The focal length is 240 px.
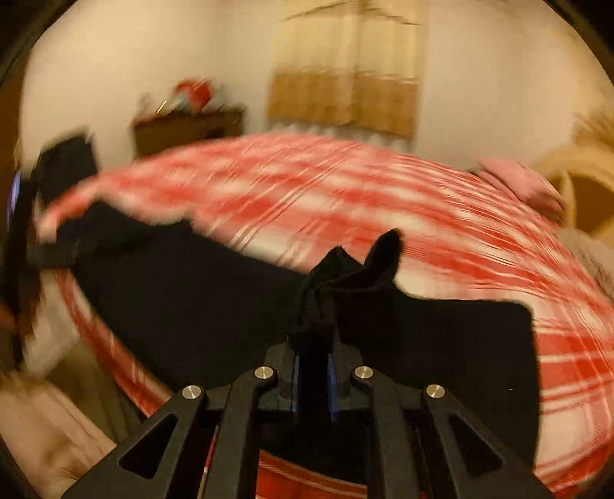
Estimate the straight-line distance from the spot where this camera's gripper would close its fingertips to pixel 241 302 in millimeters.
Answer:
79

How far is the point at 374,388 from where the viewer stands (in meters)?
0.066

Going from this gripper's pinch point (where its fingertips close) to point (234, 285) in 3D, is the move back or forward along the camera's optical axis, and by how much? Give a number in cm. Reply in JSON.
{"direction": "forward", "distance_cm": 7.2}

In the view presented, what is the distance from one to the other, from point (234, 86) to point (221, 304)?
3042 mm

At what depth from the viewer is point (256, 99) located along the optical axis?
7.175 ft

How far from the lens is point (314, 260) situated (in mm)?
269

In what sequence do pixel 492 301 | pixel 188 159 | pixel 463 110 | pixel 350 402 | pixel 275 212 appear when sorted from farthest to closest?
pixel 463 110 → pixel 188 159 → pixel 275 212 → pixel 492 301 → pixel 350 402

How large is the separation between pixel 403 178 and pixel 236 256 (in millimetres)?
615

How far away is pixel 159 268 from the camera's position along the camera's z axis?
21.0cm

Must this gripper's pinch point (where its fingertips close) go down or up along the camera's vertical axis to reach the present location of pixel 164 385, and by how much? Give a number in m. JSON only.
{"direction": "down", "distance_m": 0.045}

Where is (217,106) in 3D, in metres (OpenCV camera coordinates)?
(-1.060, -1.809, 2.108)

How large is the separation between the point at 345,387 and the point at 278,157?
0.750 meters

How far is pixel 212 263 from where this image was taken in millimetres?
222

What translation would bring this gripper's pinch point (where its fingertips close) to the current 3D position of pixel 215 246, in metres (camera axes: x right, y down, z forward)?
(-0.104, -0.056, 0.114)

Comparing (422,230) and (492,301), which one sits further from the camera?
(422,230)

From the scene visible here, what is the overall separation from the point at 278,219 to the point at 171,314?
0.217 meters

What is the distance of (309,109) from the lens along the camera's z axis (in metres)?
2.051

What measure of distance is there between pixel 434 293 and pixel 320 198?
27.3cm

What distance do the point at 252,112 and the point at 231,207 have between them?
2.603 meters

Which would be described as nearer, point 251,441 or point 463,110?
point 251,441

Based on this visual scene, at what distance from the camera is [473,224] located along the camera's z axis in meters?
0.436

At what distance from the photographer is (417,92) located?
1619mm

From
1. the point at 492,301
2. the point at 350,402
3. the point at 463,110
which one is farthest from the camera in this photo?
the point at 463,110

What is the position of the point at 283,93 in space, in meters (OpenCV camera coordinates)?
(-0.274, -1.808, 2.023)

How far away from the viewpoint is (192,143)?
69.96 inches

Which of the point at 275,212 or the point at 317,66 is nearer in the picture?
the point at 275,212

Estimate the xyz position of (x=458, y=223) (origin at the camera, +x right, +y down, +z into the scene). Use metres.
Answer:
(0.314, -0.084, 0.421)
